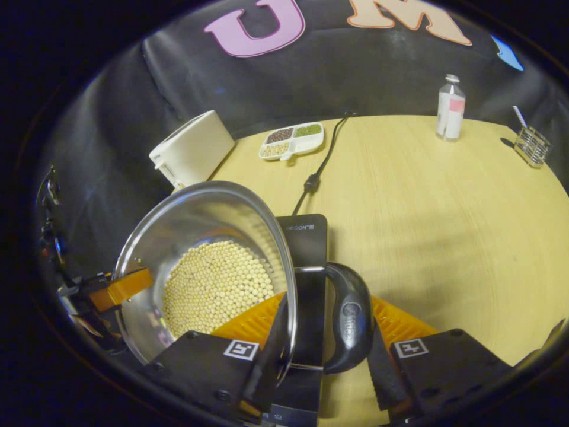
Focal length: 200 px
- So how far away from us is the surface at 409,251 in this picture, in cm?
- about 18.9cm
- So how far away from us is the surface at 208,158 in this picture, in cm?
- about 44.5cm
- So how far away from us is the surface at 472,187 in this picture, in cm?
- about 19.5cm
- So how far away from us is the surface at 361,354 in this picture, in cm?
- about 6.6cm
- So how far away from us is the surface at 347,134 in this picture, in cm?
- about 39.8cm
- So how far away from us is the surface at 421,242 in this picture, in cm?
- about 18.8cm
